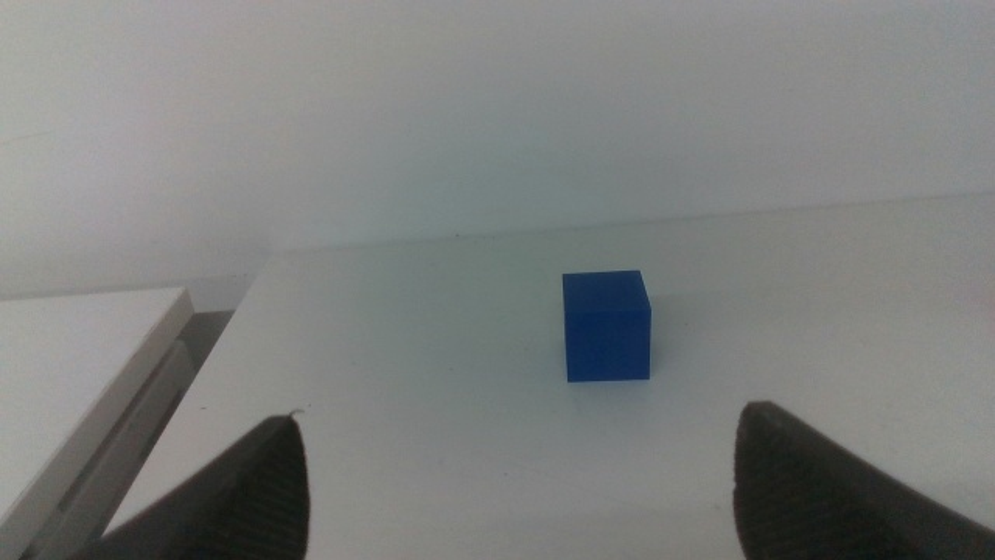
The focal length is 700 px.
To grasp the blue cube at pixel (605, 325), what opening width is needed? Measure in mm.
about 49 millimeters

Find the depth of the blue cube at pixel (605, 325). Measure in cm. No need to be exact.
about 41 centimeters

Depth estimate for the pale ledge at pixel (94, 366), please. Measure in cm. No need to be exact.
about 50 centimeters

